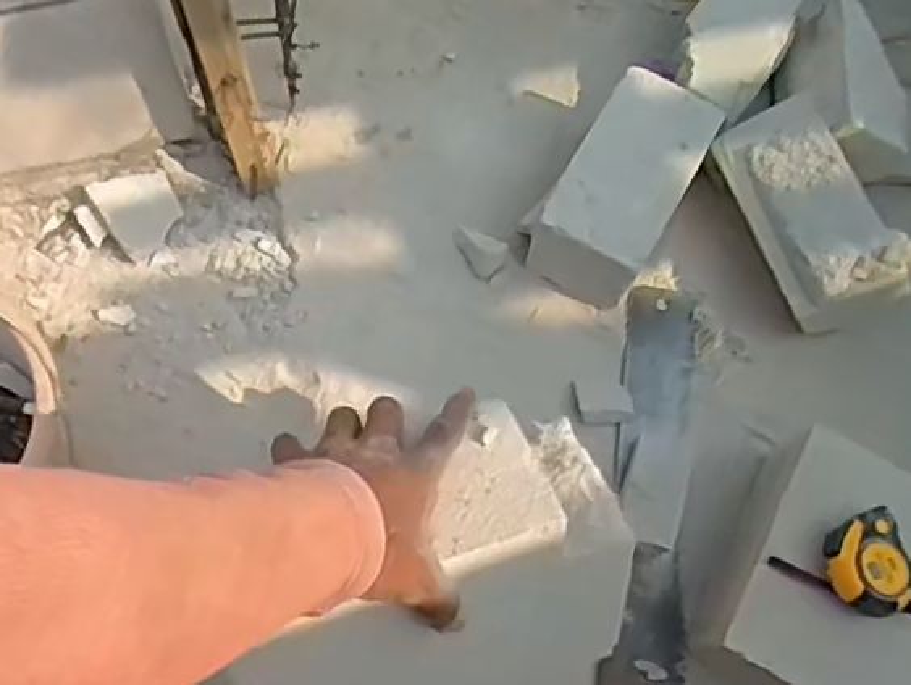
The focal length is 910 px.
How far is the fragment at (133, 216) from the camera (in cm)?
88.6
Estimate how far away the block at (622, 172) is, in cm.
86.3
